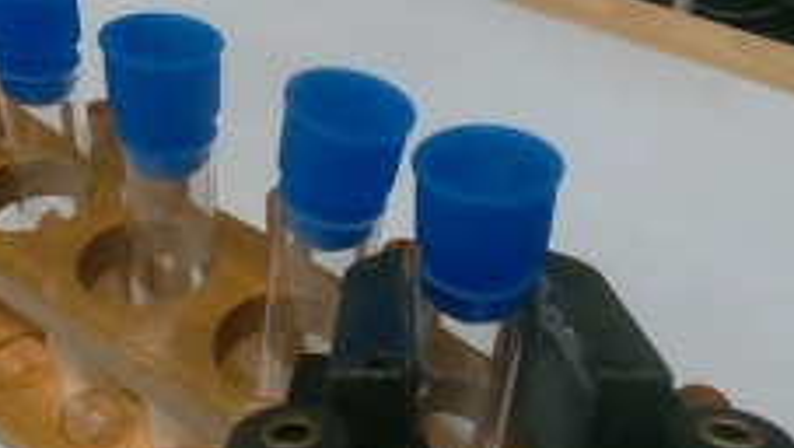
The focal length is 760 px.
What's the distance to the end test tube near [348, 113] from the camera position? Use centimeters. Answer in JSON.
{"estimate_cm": 8.0}
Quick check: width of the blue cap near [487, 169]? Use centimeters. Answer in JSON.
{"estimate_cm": 1.3}
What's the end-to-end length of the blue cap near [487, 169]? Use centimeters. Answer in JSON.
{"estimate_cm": 1.9}
